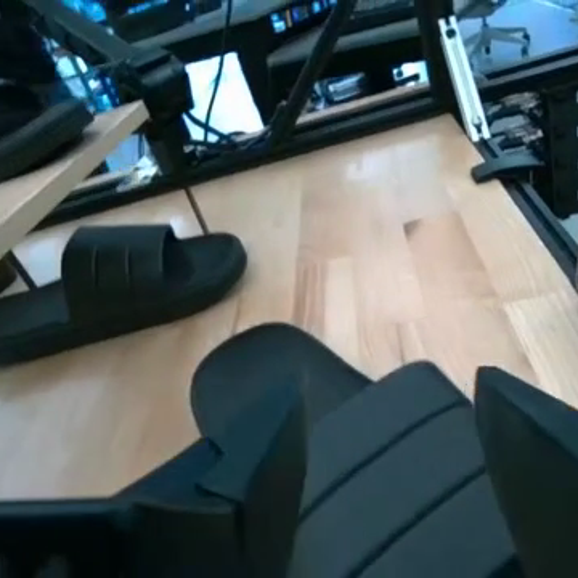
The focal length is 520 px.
(1) Along the approach axis only, how far from the fingertips to the slide at pixel (354, 419)? [cm] Roughly is fine.
Solution: 8 cm
(2) Before approaching the slide at pixel (354, 419), how far must I move horizontally and vertically to be lined up? [cm] Roughly is fine.
Solution: Left: 1 cm, down: 6 cm
